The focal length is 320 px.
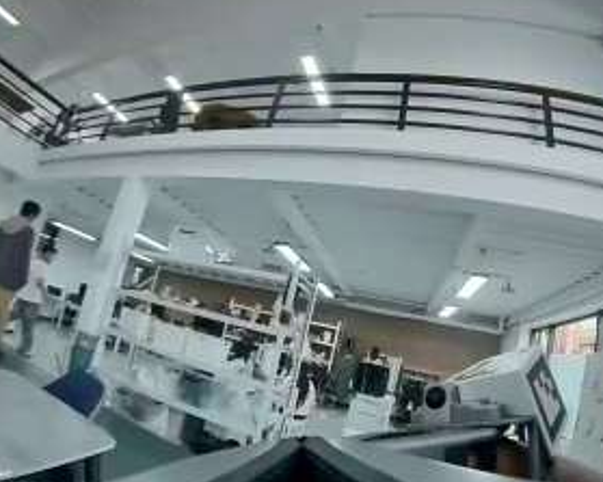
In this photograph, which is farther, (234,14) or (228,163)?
(234,14)

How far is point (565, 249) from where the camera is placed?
10.141 feet

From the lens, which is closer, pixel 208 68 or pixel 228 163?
pixel 228 163

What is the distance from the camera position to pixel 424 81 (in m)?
2.910

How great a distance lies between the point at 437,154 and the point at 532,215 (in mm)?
907

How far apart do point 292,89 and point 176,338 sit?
113.84 inches

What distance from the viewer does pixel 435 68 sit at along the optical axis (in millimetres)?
3086

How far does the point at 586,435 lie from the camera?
7.098 ft

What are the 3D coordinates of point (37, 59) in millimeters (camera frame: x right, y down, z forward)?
(-5916, -4320, 5863)

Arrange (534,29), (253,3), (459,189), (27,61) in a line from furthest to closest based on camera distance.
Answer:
(27,61) > (253,3) > (534,29) > (459,189)

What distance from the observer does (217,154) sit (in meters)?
3.132

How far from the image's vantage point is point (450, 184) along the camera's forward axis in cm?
243.2

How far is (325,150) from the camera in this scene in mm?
2752

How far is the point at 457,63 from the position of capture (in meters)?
3.025

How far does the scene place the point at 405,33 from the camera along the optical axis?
3.327 metres

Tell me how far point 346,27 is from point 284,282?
4691mm

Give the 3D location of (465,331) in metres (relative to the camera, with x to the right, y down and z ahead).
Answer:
(3.135, 1.673, 5.691)

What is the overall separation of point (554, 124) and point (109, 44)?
23.080ft

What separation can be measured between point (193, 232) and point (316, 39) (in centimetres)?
433.2

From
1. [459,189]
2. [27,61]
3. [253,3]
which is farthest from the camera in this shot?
[27,61]

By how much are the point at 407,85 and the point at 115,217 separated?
323.7cm

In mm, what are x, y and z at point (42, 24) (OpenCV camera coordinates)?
(-5385, -4750, 5269)

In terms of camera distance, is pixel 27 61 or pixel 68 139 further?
pixel 27 61
